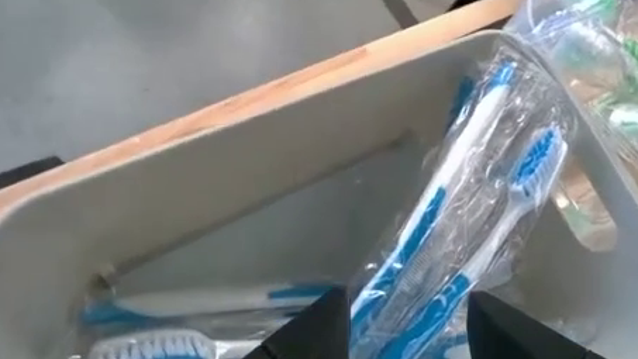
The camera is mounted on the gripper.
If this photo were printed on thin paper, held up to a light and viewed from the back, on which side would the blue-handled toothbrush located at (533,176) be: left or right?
Left
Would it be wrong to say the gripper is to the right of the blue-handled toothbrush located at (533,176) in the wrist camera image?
Yes
